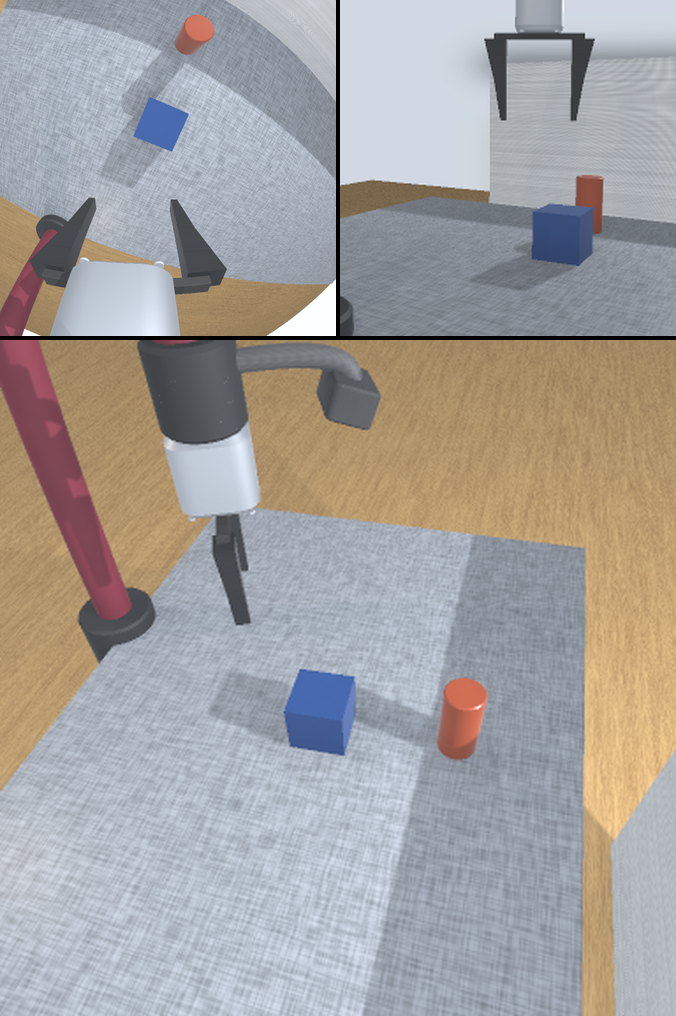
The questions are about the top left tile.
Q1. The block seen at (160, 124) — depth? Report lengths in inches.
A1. ~9.8 inches

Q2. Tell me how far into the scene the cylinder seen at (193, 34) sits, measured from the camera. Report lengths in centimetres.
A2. ~19.1 centimetres

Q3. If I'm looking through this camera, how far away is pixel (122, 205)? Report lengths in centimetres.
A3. ~34.7 centimetres

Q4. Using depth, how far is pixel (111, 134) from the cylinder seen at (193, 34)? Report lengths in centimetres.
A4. ~19.6 centimetres

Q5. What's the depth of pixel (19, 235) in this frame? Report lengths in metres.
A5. ~1.236 metres

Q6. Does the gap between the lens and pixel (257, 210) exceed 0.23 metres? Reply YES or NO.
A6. YES

